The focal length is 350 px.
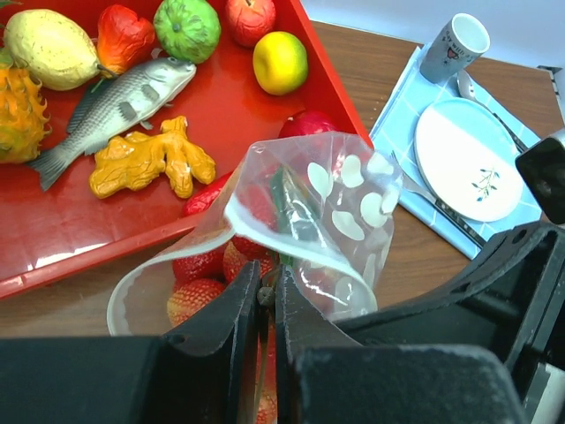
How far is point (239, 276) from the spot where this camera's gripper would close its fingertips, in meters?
0.027

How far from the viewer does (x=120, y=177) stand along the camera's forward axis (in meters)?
0.355

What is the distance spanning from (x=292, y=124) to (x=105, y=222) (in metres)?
0.231

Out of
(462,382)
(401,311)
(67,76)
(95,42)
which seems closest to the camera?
(462,382)

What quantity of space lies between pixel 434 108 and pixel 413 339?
494 millimetres

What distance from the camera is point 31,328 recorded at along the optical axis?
0.323 metres

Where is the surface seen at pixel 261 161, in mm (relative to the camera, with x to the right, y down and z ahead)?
(-14, -27, 177)

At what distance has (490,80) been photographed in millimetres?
627

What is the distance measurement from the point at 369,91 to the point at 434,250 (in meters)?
0.258

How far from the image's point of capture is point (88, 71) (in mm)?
350

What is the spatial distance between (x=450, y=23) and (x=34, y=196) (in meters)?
0.577

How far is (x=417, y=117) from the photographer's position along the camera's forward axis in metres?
0.539

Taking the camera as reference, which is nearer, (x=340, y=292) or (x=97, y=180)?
(x=340, y=292)

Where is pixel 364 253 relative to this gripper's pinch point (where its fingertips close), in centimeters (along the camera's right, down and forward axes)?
(4.9, -0.3, 3.8)

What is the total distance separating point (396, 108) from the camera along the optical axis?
529 millimetres

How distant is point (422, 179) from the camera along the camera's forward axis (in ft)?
1.664

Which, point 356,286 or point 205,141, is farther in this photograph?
point 205,141

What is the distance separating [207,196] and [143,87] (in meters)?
0.136

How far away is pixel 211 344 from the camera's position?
70 mm

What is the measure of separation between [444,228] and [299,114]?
0.883ft

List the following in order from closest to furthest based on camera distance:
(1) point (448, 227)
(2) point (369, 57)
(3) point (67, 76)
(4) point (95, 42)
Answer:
(3) point (67, 76) → (4) point (95, 42) → (1) point (448, 227) → (2) point (369, 57)

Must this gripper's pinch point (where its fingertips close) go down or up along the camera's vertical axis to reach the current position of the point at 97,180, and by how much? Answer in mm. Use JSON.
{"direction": "up", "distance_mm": 59}

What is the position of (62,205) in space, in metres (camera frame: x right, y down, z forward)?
(-0.236, -0.010, 0.355)

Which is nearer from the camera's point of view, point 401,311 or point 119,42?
point 401,311

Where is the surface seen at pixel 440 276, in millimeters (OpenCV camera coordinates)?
(214, 86, 479)

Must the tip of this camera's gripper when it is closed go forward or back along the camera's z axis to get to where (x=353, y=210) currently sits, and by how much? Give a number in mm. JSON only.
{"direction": "forward", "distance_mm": 38}

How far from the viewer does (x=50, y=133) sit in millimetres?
367
